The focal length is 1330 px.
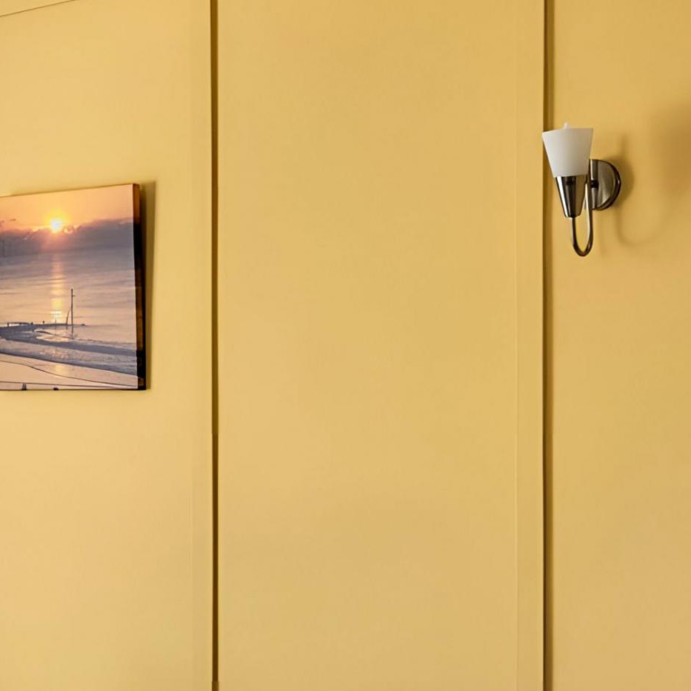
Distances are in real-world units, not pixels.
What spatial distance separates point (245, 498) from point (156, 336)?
1.52ft

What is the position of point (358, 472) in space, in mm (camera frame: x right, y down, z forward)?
(28, 270, 2820)

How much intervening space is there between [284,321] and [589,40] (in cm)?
90

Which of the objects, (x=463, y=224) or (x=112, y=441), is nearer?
(x=463, y=224)

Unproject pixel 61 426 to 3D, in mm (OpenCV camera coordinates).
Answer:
(-699, 205, 3362)

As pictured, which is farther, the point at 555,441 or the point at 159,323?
the point at 159,323

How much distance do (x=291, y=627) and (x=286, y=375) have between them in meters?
0.55

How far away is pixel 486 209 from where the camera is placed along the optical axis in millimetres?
2653

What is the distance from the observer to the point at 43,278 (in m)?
3.38

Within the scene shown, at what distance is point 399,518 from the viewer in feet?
9.01

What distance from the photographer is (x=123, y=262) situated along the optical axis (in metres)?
3.21

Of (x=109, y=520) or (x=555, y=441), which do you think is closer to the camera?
(x=555, y=441)

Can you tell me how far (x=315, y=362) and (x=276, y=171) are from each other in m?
0.44

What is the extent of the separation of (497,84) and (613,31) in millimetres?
260

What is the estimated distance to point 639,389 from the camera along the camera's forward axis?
2.44 metres

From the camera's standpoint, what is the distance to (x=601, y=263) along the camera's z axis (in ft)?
8.18

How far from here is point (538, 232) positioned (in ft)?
8.40

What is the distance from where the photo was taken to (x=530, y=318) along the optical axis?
256 centimetres

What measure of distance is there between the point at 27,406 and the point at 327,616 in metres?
1.05

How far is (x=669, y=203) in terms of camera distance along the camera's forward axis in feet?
7.96

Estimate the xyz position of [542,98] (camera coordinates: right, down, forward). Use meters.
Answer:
(0.38, -0.47, 2.57)
